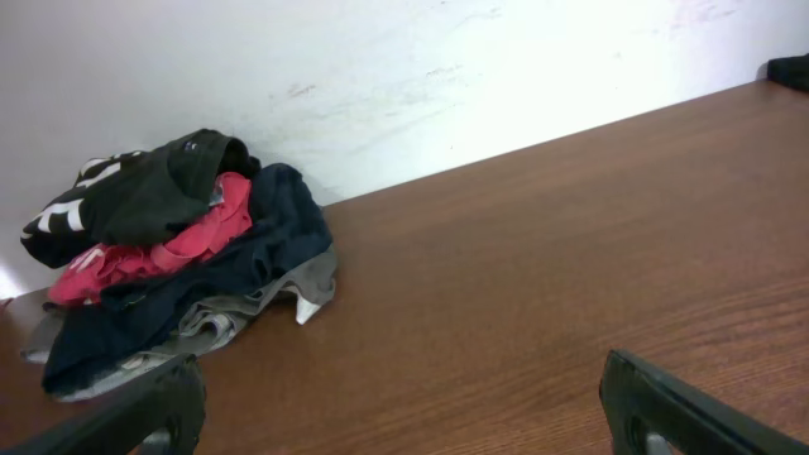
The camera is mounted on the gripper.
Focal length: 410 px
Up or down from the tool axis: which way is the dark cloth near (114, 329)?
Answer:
To aim directly at the dark cloth near (114, 329), the end effector must shift, in its own frame, down.
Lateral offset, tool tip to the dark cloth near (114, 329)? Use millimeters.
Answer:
The lateral shift required before the jaws line up with the dark cloth near (114, 329) is 272 mm to the left.
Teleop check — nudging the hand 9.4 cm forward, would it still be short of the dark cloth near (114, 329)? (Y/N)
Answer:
Y
